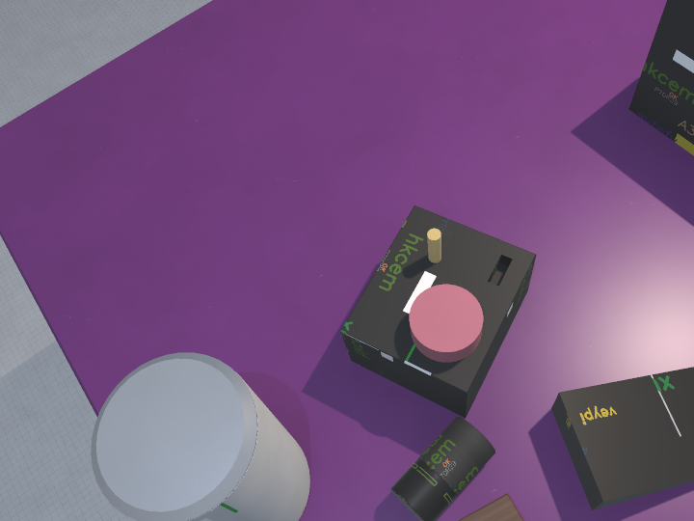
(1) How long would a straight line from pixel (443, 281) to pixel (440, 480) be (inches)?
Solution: 3.9
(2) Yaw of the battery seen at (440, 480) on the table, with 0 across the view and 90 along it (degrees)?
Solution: 45
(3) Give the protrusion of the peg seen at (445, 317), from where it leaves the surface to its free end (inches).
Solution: 0.6
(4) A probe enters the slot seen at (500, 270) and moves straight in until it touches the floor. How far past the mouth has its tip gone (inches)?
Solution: 0.4
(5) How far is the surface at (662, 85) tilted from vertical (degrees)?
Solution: 0
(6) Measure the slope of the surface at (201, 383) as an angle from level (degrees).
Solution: 0
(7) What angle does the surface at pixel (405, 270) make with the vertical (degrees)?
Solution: 90
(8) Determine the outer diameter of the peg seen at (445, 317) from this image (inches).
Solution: 1.4
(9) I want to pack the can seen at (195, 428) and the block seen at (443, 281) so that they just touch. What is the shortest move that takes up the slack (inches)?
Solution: 2.1
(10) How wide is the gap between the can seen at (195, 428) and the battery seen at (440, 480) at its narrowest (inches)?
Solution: 1.7
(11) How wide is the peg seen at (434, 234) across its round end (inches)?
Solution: 0.3
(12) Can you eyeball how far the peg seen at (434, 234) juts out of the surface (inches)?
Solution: 1.0
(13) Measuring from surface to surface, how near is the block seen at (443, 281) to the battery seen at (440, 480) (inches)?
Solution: 0.2
